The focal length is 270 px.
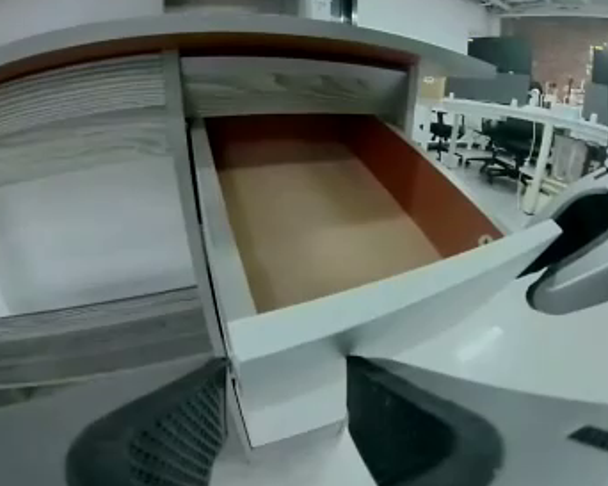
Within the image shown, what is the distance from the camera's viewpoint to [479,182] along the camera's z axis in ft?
8.249

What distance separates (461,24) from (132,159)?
5417 millimetres

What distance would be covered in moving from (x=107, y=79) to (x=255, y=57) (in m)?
0.103

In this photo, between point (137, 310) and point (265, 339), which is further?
point (137, 310)

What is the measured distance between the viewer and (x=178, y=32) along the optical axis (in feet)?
0.349

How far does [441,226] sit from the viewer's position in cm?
20.8

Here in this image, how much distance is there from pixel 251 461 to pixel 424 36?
15.864 feet

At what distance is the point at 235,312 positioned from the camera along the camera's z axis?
0.099m

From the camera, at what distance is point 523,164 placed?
7.439 feet

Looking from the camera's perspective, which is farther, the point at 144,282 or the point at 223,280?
the point at 144,282

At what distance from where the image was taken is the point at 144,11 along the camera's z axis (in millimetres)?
362

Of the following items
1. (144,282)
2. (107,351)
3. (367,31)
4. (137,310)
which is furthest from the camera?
(144,282)

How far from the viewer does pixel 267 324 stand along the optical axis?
7.8cm

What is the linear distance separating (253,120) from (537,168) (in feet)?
7.134

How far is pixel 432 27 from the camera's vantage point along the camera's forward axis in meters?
3.148

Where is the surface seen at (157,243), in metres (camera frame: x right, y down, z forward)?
(-0.314, 0.002, 0.529)

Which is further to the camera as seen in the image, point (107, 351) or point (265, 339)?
point (107, 351)

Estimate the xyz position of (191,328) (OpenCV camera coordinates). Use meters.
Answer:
(-0.209, 0.161, 0.465)

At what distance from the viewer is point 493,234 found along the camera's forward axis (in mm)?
168

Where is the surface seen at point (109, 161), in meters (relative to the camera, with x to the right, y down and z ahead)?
(-0.133, -0.055, 0.153)

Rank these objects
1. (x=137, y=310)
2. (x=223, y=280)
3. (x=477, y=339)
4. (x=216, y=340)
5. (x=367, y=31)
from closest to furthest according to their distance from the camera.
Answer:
1. (x=223, y=280)
2. (x=367, y=31)
3. (x=216, y=340)
4. (x=137, y=310)
5. (x=477, y=339)

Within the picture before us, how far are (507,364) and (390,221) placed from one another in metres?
0.839

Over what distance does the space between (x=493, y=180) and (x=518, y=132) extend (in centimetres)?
62.0
